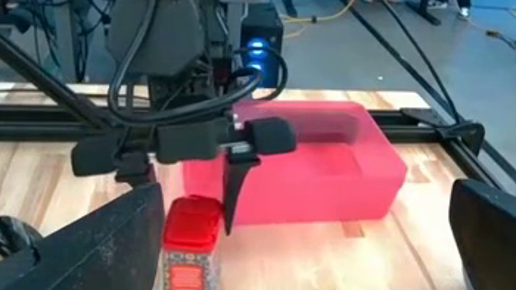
**How far is the pink bin at (332, 181) from where the picture was taken?
[1] 0.287m [2] 0.518m [3] 0.159m [4] 0.088m**
[2]

**Left or right: where is the pink bin at (332, 181) relative to the jaws?
[1] left [2] right**
[2]

